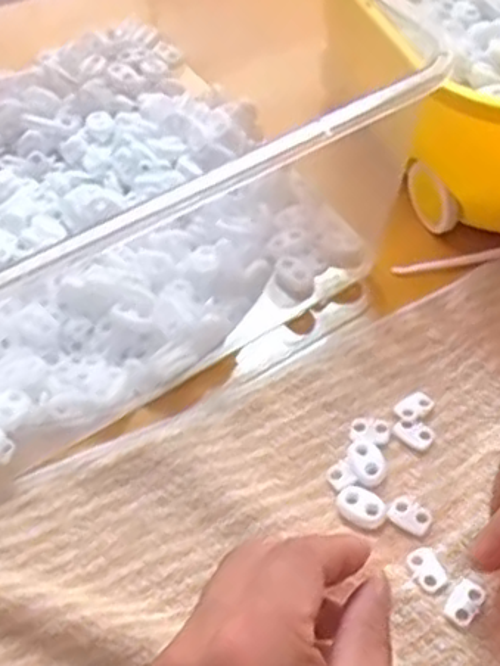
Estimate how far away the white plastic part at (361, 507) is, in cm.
37.7
